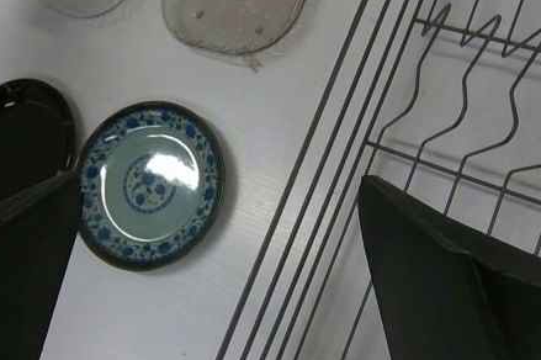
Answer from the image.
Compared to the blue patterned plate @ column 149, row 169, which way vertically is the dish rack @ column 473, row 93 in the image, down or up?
up

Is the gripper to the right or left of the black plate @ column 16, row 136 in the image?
right

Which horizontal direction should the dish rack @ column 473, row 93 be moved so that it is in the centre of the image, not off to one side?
left

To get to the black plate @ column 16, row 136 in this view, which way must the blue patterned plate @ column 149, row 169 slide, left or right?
left

